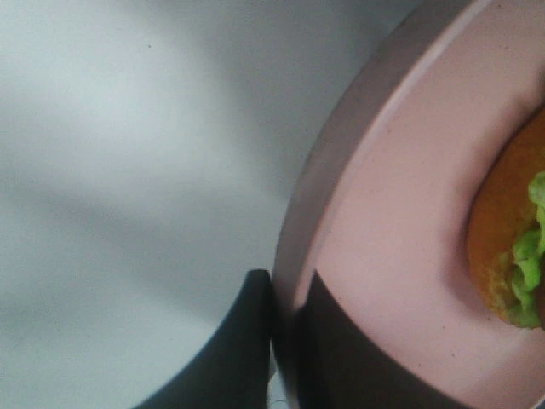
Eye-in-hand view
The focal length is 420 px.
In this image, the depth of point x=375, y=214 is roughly 13.3 cm.
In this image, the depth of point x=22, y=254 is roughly 20.2 cm.
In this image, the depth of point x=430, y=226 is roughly 14.9 cm.
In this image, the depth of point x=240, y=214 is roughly 25.9 cm.
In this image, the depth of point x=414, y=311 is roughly 15.6 cm.
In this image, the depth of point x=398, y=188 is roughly 13.5 cm.
